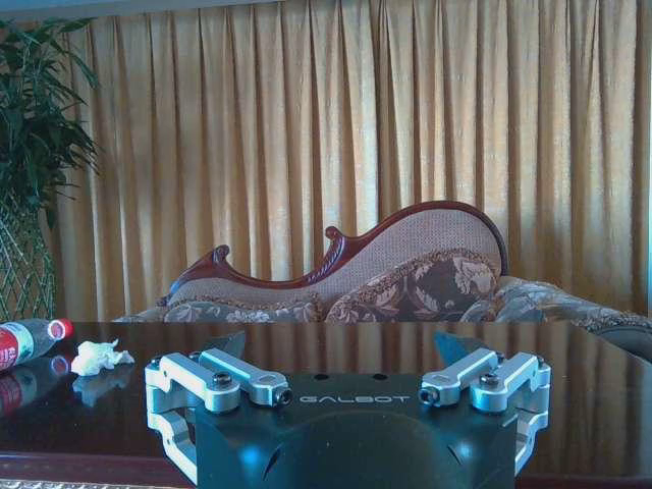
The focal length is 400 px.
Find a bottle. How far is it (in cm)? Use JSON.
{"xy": [25, 338], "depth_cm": 56.9}
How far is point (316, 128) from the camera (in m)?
2.46
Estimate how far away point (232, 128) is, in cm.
251.2
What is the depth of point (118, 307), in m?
2.65
